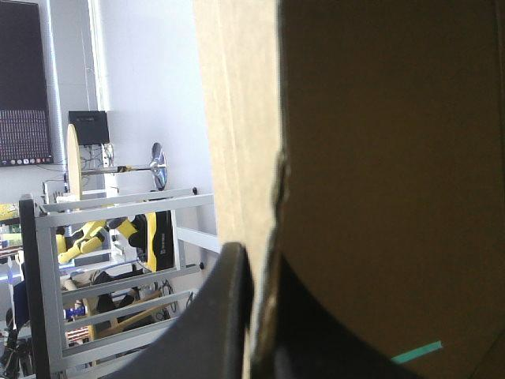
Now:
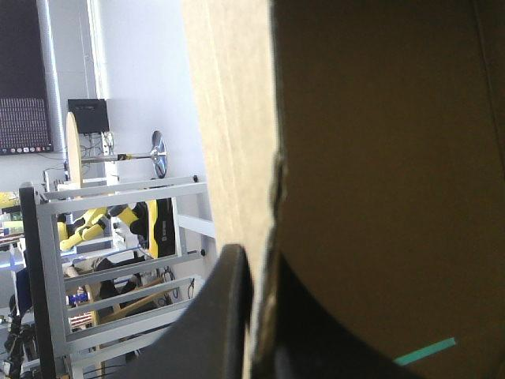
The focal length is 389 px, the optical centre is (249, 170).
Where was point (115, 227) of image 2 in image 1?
[114, 239]
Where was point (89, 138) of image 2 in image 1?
[89, 150]
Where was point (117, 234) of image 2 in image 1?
[115, 246]
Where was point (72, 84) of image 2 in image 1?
[73, 96]
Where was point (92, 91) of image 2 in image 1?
[93, 103]
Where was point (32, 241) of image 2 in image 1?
[31, 253]
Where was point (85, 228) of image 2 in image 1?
[84, 241]
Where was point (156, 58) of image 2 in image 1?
[157, 71]
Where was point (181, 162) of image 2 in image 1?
[180, 174]
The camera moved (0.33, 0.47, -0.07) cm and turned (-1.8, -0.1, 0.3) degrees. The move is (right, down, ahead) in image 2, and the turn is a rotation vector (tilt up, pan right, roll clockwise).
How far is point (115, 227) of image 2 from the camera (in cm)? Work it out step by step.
Same point in image 1: (114, 239)
Lens distortion: small
Corrected for the turn = (114, 239) rotated by (1.8, 0.1, -0.3) degrees = (116, 227)
Shift in x = 116 − 115 = 1 px, too small to triangulate
Estimated depth ≈ 387.9 cm
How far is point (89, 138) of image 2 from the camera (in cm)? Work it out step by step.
Same point in image 1: (89, 150)
Lens distortion: small
Corrected for the turn = (89, 150) rotated by (1.8, 0.1, -0.3) degrees = (89, 139)
Shift in y = 139 − 138 = 1 px, too small to triangulate
Estimated depth ≈ 508.9 cm
